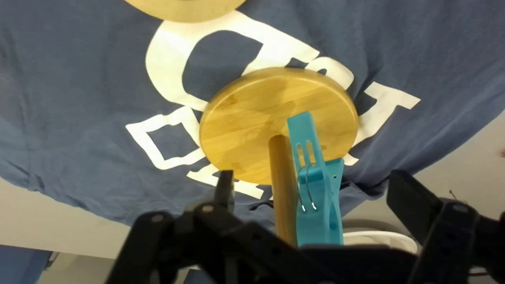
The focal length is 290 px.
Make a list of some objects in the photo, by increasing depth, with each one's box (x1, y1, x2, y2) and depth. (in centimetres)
- blue plastic clothespin: [288, 112, 344, 246], 21.0 cm
- navy blue t-shirt: [0, 0, 505, 224], 27.4 cm
- wooden paper towel holder: [200, 67, 358, 246], 28.6 cm

